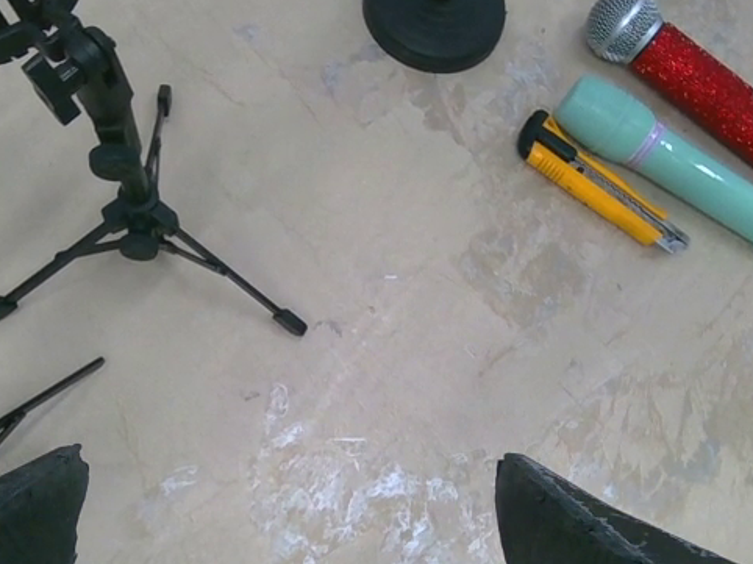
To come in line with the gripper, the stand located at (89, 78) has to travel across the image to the right.
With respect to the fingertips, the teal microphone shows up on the right side of the frame.
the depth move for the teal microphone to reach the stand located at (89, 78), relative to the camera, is closer
